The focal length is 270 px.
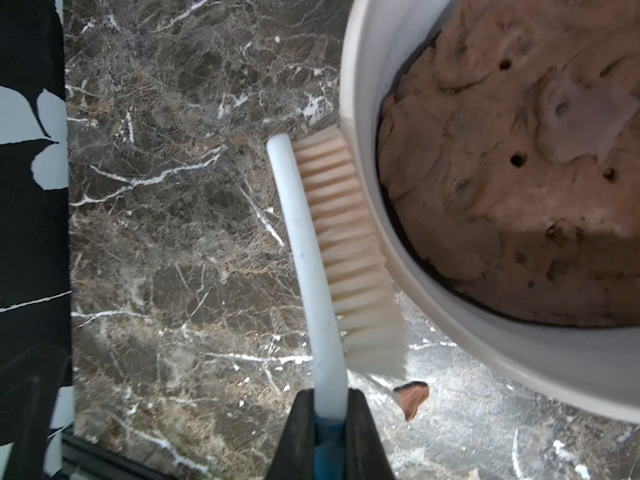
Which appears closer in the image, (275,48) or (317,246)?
(317,246)

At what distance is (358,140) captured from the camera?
103 mm

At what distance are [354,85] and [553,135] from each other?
4.19 inches

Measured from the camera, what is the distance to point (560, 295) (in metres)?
0.14

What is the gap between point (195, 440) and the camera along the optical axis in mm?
364

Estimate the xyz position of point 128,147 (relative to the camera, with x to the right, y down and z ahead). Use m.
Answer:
(-0.265, -0.119, 0.382)

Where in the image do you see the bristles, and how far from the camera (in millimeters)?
[345,232], 91 millimeters

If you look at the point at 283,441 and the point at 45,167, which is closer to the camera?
the point at 283,441

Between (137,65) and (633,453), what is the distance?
25.63 inches

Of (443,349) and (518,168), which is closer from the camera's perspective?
(518,168)

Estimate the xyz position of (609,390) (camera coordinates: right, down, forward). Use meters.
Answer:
(0.099, 0.048, 0.087)

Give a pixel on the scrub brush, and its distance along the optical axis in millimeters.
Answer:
(311, 249), 85 millimeters

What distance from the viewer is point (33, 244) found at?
0.42 m

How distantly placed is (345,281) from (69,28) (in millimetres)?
578

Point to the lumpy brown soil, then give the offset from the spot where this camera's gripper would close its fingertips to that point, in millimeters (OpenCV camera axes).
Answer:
(549, 166), offset (111, -87, 38)

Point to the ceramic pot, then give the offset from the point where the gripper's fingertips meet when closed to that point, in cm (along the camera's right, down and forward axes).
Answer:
(361, 83), offset (1.4, -11.3, 1.8)

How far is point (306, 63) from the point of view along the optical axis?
293mm

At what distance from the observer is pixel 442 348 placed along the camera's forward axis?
25.7cm

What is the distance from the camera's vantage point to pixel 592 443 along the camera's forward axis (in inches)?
8.66

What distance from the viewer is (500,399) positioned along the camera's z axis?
24.2cm

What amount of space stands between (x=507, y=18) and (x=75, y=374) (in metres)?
0.65
